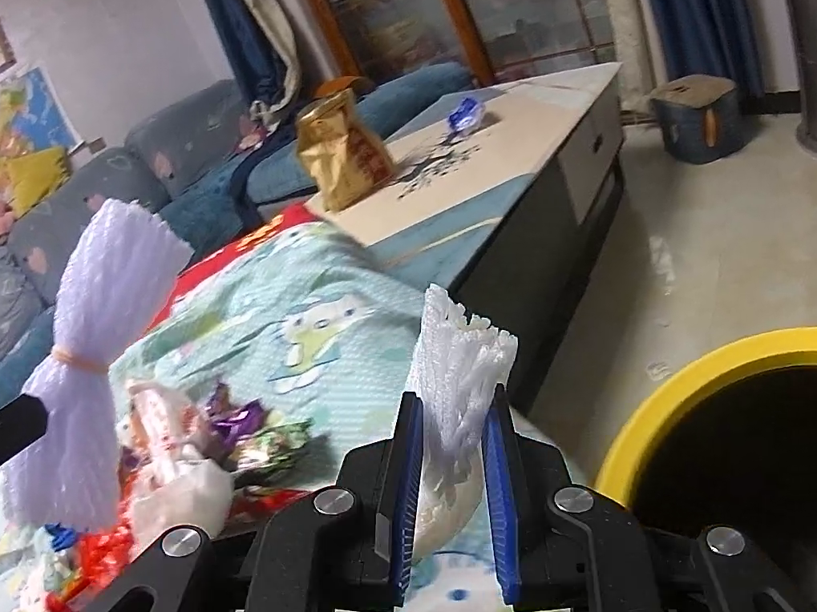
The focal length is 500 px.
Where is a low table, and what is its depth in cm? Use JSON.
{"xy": [526, 134], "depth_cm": 108.2}
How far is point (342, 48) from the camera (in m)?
2.596
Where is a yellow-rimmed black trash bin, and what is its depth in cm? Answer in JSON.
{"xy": [814, 487], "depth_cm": 30.6}
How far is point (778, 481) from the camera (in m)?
0.321
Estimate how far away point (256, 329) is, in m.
0.420
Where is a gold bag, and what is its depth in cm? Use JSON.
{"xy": [341, 150], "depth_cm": 106.4}
